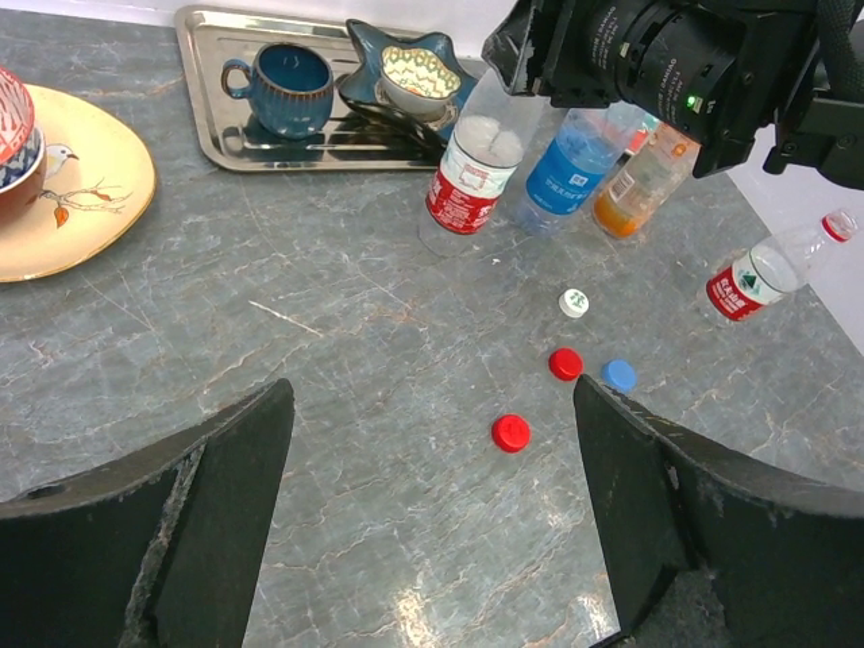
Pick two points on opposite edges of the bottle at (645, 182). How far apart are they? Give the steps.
Actual span ≈ 5.9 cm
Endpoints: (625, 164), (664, 199)
Span in the image = sqrt((664 - 625)^2 + (199 - 164)^2) = 52 px
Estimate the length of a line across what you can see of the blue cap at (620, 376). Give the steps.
Actual span ≈ 3.4 cm
Endpoints: (607, 363), (631, 388)
Span in the image = sqrt((631 - 607)^2 + (388 - 363)^2) = 35 px
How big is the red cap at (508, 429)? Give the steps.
Actual span ≈ 3.2 cm
Endpoints: (498, 419), (524, 446)
Span in the image = sqrt((524 - 498)^2 + (446 - 419)^2) = 37 px
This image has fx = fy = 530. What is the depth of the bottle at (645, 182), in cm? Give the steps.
Depth = focal length * actual span / span in the image = 530 * 5.9 / 52 = 60.1 cm
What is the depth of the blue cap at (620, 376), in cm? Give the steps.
Depth = focal length * actual span / span in the image = 530 * 3.4 / 35 = 51.5 cm
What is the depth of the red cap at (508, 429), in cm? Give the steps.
Depth = focal length * actual span / span in the image = 530 * 3.2 / 37 = 45.8 cm
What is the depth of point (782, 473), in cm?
8.6
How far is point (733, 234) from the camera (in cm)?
74.8
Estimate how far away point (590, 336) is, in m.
0.55
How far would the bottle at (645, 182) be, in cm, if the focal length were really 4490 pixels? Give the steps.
Depth = focal length * actual span / span in the image = 4490 * 5.9 / 52 = 509.4 cm
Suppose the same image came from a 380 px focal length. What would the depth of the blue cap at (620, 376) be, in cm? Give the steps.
Depth = focal length * actual span / span in the image = 380 * 3.4 / 35 = 36.9 cm
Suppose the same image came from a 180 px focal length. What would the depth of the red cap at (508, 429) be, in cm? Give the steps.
Depth = focal length * actual span / span in the image = 180 * 3.2 / 37 = 15.6 cm
